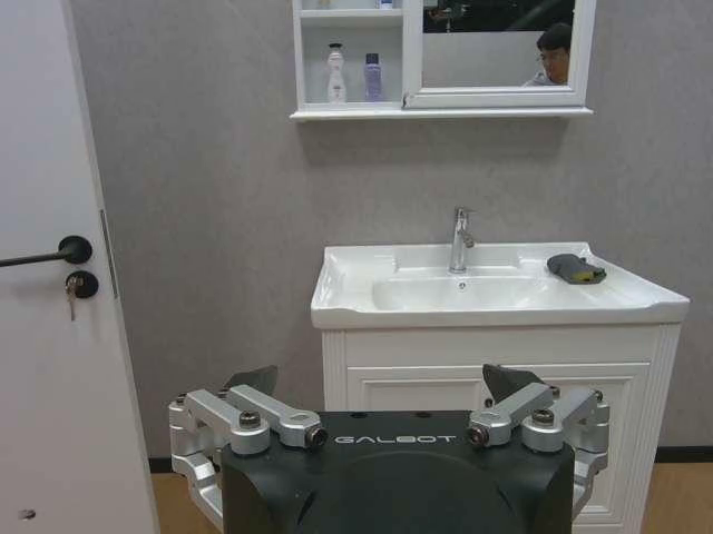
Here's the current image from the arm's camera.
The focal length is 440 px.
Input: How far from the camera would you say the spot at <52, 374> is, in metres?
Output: approx. 0.83 metres
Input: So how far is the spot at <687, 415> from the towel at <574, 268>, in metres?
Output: approx. 0.86 metres
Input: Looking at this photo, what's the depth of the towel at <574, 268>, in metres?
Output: approx. 1.18 metres
